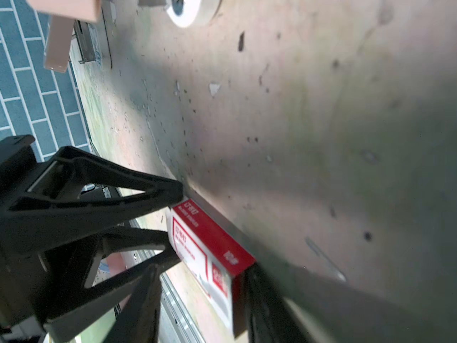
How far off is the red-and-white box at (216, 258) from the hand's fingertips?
11 millimeters.
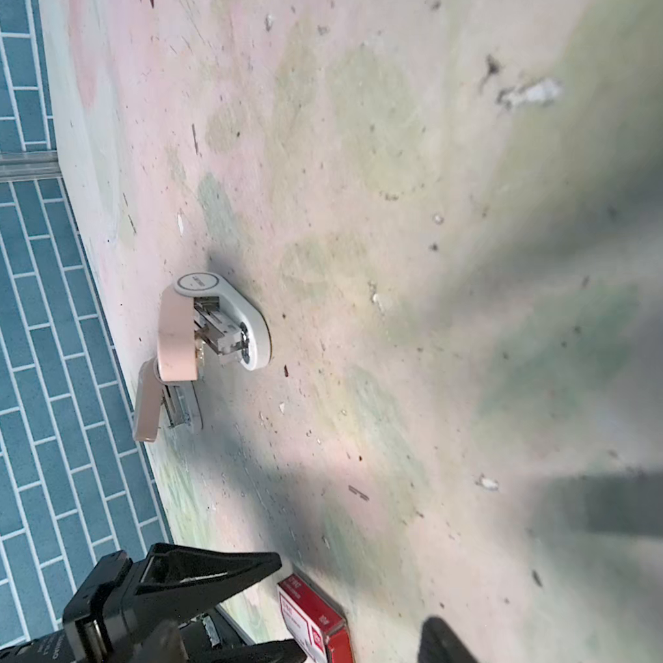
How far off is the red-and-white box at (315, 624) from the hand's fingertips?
126 millimeters.
